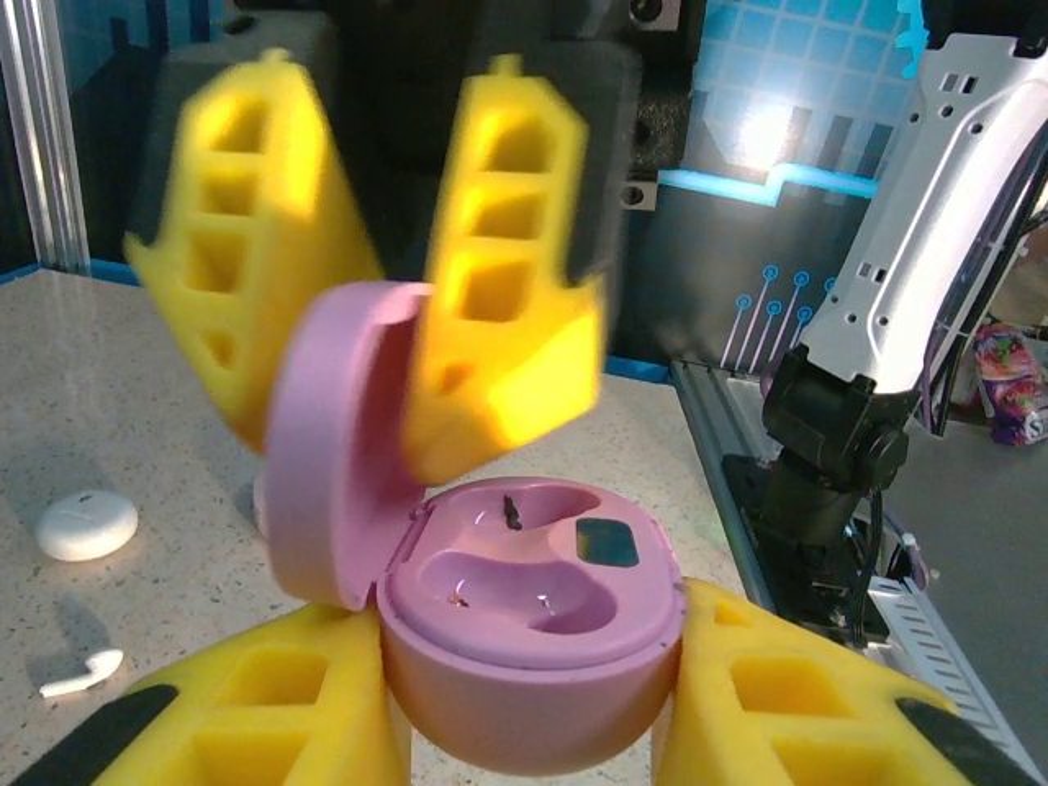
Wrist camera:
Would pulling the lid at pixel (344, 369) to the right bring it closer to the centre of the photo?
yes
Which direction, right or left, would you tug the lid to get it nearer the middle of the image?
right
